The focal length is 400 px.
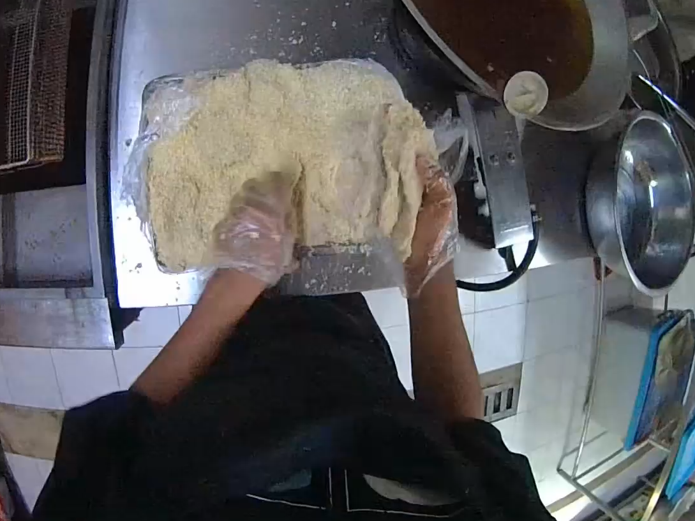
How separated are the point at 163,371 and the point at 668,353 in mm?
2059

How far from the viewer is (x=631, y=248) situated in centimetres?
76.0

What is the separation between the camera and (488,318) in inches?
63.95

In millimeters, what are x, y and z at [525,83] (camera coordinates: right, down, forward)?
(189, -176, 347)

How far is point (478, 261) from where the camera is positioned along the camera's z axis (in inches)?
26.29

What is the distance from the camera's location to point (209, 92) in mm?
465

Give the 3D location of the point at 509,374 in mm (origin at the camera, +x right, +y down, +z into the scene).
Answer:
(770, 545, 1690)

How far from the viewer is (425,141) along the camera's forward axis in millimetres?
385

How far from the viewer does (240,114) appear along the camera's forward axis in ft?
1.60

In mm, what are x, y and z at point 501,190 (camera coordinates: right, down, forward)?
(244, -104, 579)

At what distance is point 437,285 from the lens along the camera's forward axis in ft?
1.45

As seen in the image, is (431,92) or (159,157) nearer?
(159,157)

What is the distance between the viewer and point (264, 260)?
0.42 metres

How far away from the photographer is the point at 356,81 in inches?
19.88

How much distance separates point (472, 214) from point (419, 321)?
0.913 feet

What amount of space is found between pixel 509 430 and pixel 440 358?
5.312 ft

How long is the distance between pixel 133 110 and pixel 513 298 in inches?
62.26

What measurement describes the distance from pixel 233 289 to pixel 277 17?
0.43m

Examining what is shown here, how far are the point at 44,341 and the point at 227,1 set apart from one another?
0.61 meters
